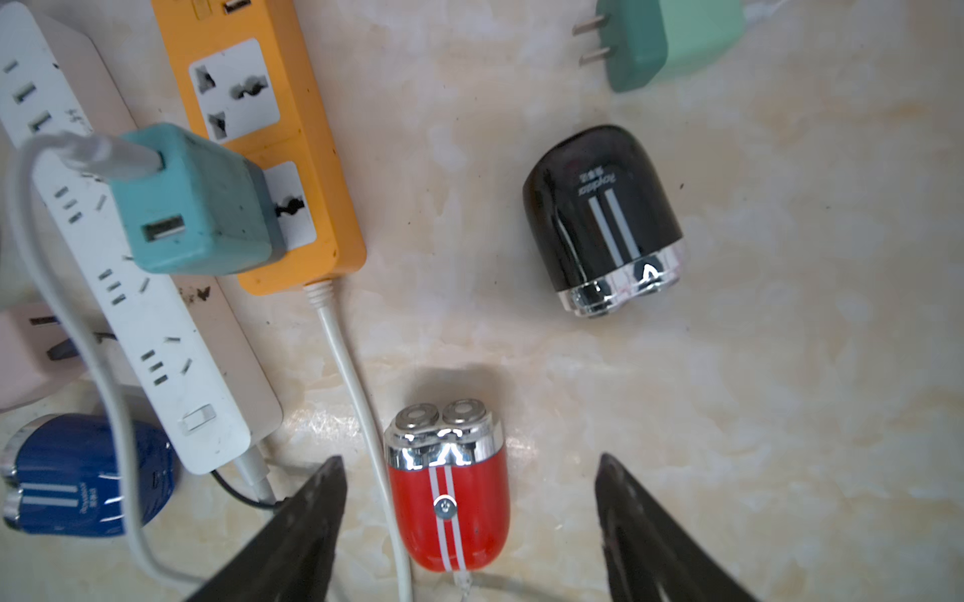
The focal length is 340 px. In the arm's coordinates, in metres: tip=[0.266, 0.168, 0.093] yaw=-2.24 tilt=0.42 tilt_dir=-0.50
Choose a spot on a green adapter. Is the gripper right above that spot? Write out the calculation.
Green adapter: at (660, 38)
Where the gripper would land: (484, 383)
Error right in the picture ≈ 0.072 m
Error up in the picture ≈ 0.145 m
Picture right, in the arm's axes = (cos(yaw), sin(yaw)) = (cos(-2.24), sin(-2.24)) = (-0.620, -0.784)
Picture up, in the arm's axes = (-sin(yaw), cos(yaw)) = (0.784, -0.620)
Move = error right * picture right + error up * picture up = 0.072 * (-0.620, -0.784) + 0.145 * (0.784, -0.620) = (0.069, -0.146) m
New position = tip + move = (0.266, 0.168) + (0.069, -0.146) = (0.335, 0.022) m
Distance to move = sqrt(0.069^2 + (-0.146)^2) = 0.161 m
Lined up (within 0.02 m)? 0.161 >= 0.02, so no
